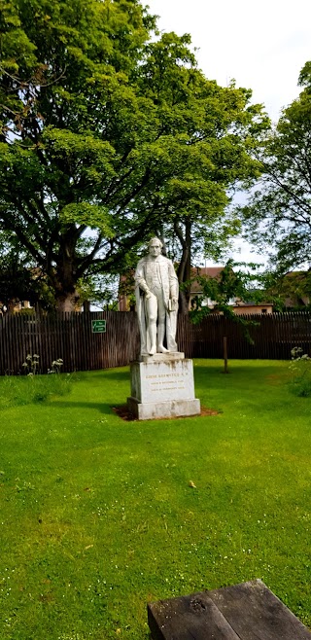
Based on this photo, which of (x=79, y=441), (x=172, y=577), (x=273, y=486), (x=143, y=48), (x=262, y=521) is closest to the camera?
(x=172, y=577)

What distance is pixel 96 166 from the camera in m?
13.4

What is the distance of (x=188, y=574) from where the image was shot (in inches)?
123

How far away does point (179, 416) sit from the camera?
8211 mm

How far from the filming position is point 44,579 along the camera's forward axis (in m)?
3.12

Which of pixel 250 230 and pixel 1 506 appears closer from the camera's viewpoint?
pixel 1 506

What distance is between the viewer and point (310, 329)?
18.5 metres

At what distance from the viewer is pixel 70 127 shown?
14242mm

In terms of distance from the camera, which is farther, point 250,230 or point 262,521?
point 250,230

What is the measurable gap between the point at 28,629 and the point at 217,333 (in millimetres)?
18453

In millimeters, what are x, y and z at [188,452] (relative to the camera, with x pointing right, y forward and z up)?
(474, 5816, -1930)

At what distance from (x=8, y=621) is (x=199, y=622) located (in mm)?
1576

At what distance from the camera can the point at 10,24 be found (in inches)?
476

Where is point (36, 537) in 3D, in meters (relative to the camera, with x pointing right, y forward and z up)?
(-1.10, 3.69, -2.01)

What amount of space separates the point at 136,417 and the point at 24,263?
17585mm

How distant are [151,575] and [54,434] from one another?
13.6 ft

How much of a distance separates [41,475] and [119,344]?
12948mm

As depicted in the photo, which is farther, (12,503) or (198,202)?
(198,202)

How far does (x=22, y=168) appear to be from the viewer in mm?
13000

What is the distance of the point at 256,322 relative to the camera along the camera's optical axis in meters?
18.0

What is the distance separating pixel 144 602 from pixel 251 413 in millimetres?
5676

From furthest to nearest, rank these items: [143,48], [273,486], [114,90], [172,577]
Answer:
[143,48], [114,90], [273,486], [172,577]

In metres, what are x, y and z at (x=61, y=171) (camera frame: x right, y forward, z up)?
(-3.30, 14.07, 5.21)
